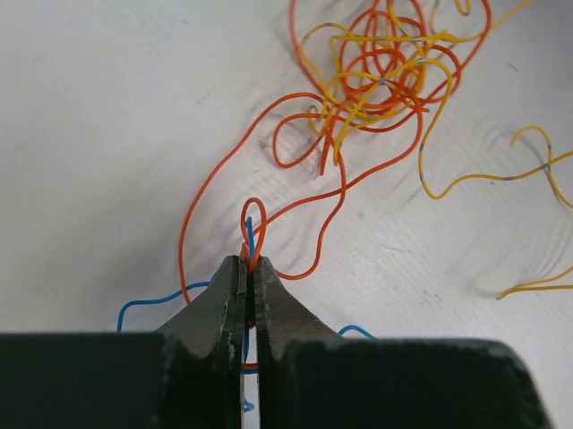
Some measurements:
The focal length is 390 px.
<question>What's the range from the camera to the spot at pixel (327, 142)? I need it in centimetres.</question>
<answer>19.7</answer>
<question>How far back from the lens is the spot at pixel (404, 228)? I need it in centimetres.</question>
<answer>20.4</answer>
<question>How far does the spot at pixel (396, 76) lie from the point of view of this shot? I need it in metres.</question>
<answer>0.198</answer>
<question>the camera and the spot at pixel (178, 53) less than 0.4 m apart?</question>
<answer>yes</answer>
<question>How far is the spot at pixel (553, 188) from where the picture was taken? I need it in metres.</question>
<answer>0.220</answer>
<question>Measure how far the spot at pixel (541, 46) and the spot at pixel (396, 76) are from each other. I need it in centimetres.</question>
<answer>8.8</answer>
